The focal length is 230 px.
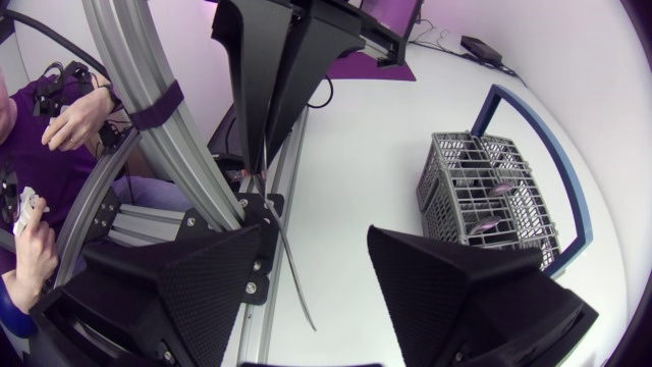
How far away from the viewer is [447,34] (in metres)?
1.044

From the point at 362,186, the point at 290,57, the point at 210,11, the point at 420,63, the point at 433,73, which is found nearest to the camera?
the point at 290,57

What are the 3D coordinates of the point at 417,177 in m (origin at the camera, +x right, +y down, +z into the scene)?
(0.177, 0.011, 0.381)

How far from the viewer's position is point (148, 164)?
1.197 metres

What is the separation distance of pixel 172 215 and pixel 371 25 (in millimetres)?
378

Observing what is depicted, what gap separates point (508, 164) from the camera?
234 millimetres

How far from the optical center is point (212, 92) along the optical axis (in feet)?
5.314

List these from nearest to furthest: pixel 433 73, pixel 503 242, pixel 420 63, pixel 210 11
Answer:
pixel 503 242, pixel 433 73, pixel 420 63, pixel 210 11

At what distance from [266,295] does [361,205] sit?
0.197m

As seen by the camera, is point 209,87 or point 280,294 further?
point 209,87

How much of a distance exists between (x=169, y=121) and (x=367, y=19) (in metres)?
0.134

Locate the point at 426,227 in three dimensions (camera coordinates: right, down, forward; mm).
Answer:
(155, 79, 295)

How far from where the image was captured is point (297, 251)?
0.315 meters

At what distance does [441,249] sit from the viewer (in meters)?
0.062

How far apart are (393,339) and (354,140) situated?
363 millimetres

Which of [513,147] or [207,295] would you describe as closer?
[207,295]

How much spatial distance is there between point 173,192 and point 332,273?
52.2 cm

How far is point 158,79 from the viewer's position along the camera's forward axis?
112 mm

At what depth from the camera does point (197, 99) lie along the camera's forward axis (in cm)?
144.4

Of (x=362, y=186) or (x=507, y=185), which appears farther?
(x=362, y=186)

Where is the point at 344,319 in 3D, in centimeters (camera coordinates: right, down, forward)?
(3.5, 18.4, 24.5)

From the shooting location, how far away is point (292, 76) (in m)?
0.093

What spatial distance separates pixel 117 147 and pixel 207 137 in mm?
1273
